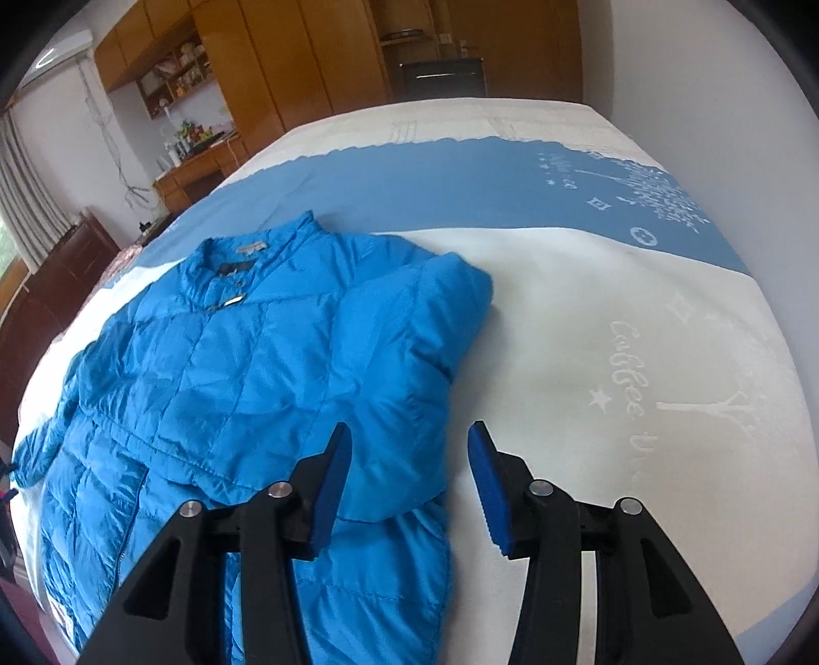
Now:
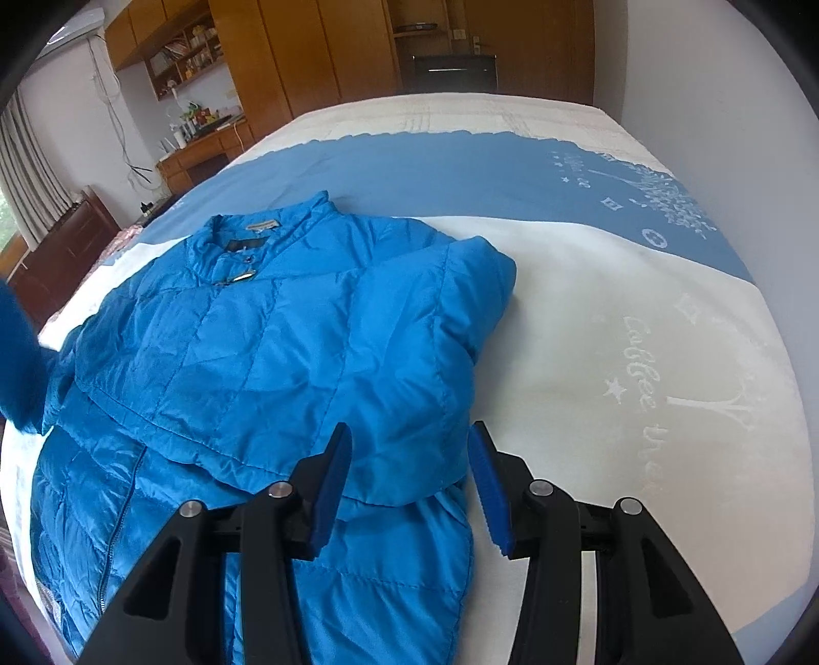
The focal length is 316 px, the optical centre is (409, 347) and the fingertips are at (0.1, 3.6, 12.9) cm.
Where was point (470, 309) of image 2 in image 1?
[442, 330]
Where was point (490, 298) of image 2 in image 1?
[464, 316]
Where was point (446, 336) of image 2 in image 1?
[417, 359]
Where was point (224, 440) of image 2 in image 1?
[217, 461]
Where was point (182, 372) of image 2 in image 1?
[179, 397]
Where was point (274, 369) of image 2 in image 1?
[263, 393]
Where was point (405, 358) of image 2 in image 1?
[381, 380]
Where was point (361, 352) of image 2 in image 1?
[343, 375]
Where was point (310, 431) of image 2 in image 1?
[294, 451]
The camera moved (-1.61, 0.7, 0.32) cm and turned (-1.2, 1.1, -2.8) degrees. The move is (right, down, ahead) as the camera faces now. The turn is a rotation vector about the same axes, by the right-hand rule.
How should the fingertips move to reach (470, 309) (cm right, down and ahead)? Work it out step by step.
Match in image 1: (442, 330)
Lens distortion: small
With the camera's turn undone = (442, 330) rotated by (1.2, -1.1, 2.8) degrees = (437, 325)
Parallax in x = 437 - 470 = -33 px
Pixels from centre = 437 - 409 = 28 px
Depth = (focal length * move right - pixels from centre * move ahead) / parallax = (316 * (-1.61) - 28 * 0.32) / (-33) = (-508.76 - 8.96) / (-33) = -517.72 / (-33) = 15.7 cm
Right of the camera = (x - centre x) * depth / focal length = (470 - 409) * 15.7 / 316 = 3.0 cm
Down from the camera = (y - centre y) * depth / focal length = (309 - 347) * 15.7 / 316 = -1.9 cm
Offset = (right, down, depth) - fingertips = (3.0, -1.9, 15.7) - (0.1, 3.6, 12.9) = (2.9, -5.5, 2.8) cm
Between the fingers? no
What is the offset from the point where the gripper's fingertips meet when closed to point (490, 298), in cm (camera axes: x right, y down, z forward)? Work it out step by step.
Match in image 1: (464, 316)
Lens distortion: too large to triangulate
Estimated depth ~ 17.3 cm
Right of the camera ~ 4.6 cm
Down from the camera ~ -2.8 cm
Offset = (right, down, depth) - fingertips = (4.6, -2.8, 17.3) - (0.1, 3.6, 12.9) = (4.5, -6.4, 4.4) cm
Between the fingers? no
